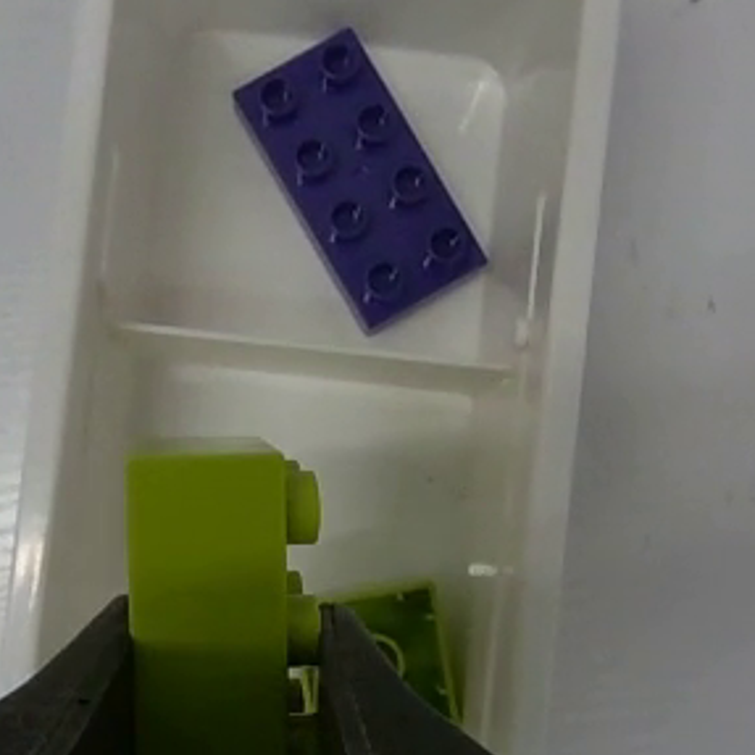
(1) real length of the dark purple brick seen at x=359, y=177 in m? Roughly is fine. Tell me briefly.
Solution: Somewhere around 0.06 m.
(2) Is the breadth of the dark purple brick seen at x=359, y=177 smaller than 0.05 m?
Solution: Yes.
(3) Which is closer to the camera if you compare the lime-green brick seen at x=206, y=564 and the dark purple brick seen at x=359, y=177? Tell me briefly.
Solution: It looks like the lime-green brick is nearer.
